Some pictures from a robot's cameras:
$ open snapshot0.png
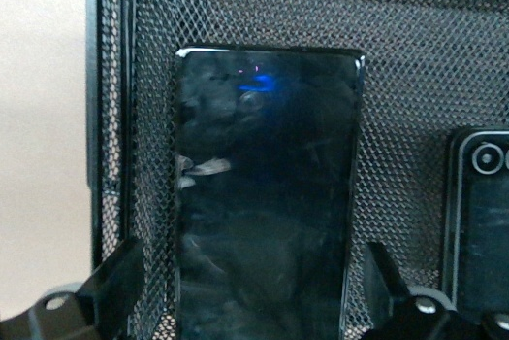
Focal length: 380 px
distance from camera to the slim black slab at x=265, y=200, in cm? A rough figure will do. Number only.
15
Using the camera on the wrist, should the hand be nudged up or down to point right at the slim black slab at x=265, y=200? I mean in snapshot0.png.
up
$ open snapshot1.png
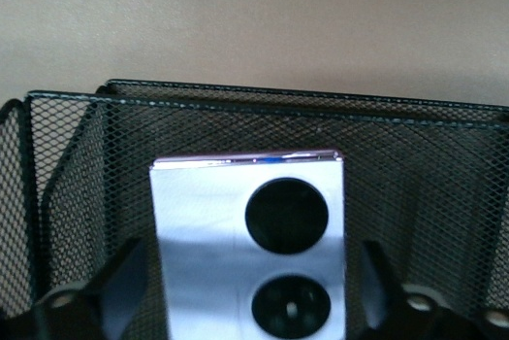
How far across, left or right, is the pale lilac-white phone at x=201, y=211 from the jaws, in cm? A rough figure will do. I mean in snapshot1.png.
left: 2
